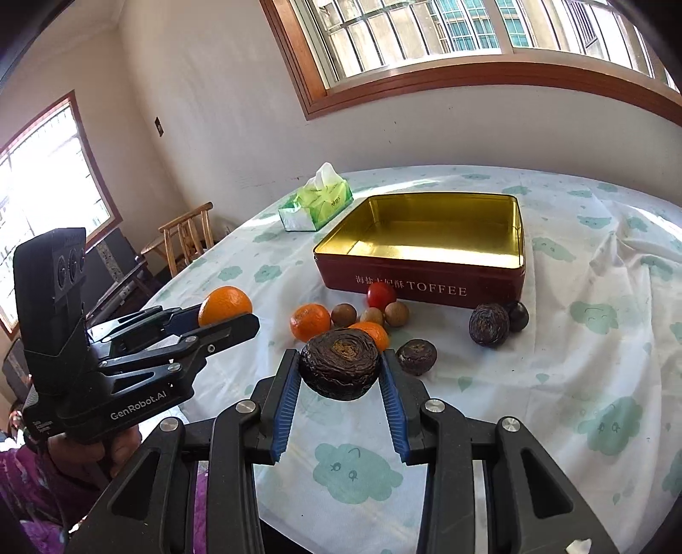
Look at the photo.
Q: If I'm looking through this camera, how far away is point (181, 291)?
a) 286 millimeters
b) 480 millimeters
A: b
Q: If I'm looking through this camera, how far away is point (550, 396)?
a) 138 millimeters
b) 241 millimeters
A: a
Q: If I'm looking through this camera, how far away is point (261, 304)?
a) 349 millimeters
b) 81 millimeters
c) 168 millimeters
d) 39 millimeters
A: a
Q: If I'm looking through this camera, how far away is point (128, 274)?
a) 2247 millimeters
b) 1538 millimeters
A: b
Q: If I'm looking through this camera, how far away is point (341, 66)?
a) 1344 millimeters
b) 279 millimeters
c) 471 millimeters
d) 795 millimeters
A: d
